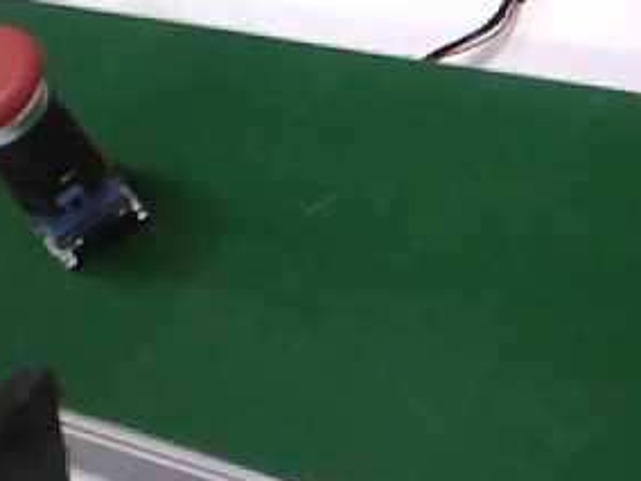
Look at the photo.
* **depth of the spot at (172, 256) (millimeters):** 351
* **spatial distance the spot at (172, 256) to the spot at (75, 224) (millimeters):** 31
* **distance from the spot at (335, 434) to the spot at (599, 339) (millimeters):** 75
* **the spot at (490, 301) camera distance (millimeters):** 313
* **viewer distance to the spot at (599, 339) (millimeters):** 298
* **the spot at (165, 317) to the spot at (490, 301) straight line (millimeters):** 98
